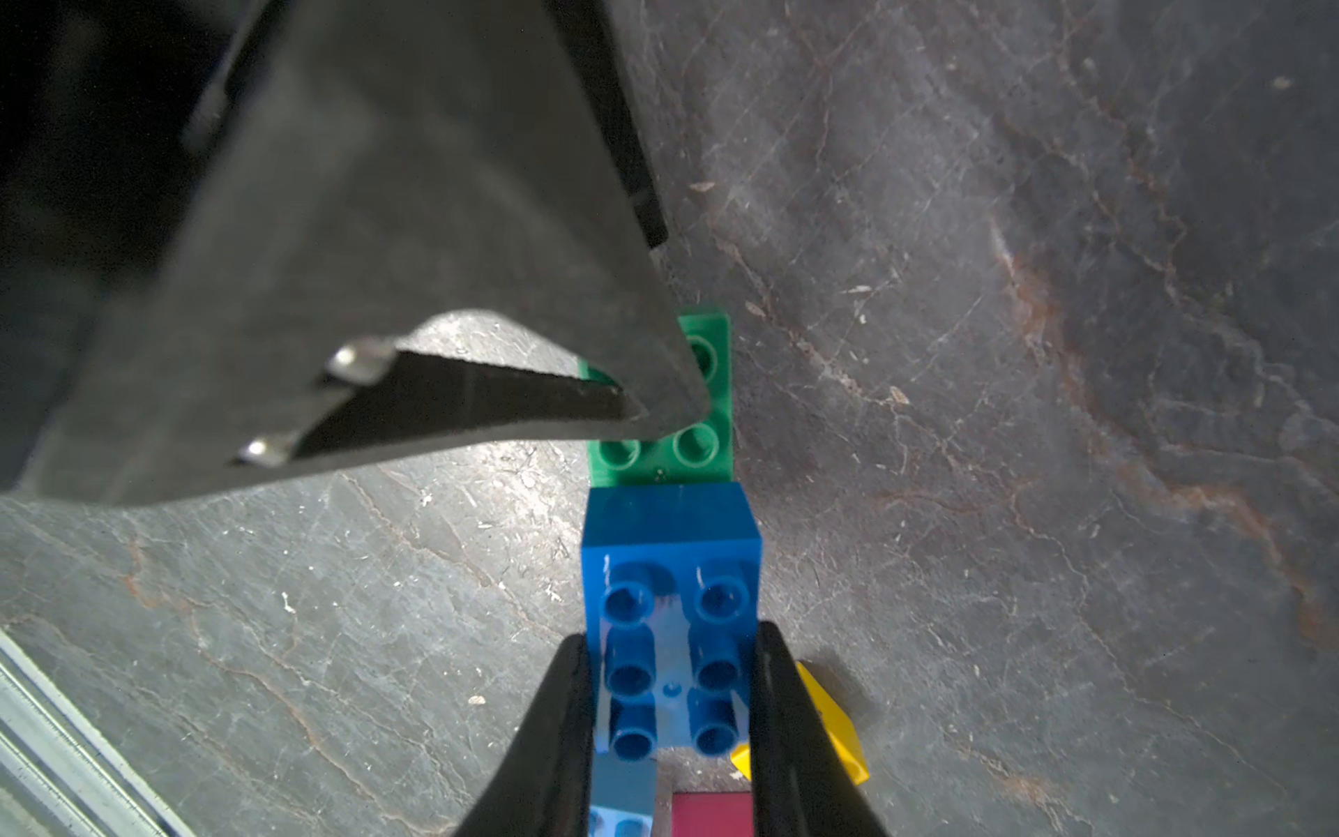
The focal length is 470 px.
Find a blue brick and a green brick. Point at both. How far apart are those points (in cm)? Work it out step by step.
Blue brick: at (671, 542), depth ≈ 8.3 cm
Green brick: at (694, 455), depth ≈ 9.9 cm
Difference across the image ≈ 1.4 cm
Depth difference = 9.9 - 8.3 = 1.6 cm
Straight-line distance = √(difference across the image² + depth difference²) = √(1.4² + 1.6²) = 2.1 cm
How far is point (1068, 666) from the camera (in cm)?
15.5
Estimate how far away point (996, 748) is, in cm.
16.6
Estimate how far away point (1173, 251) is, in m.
0.119
